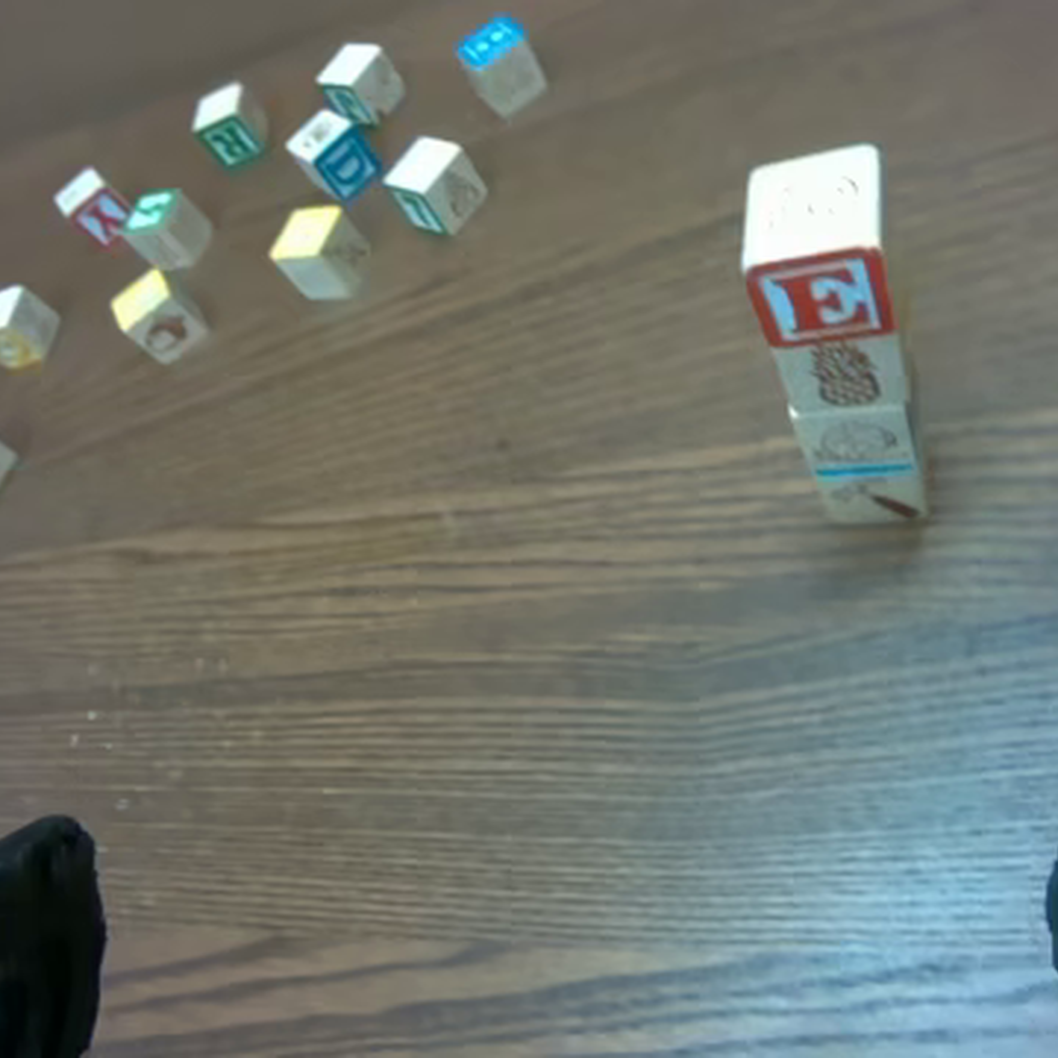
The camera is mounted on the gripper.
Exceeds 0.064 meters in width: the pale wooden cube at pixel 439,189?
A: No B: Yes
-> A
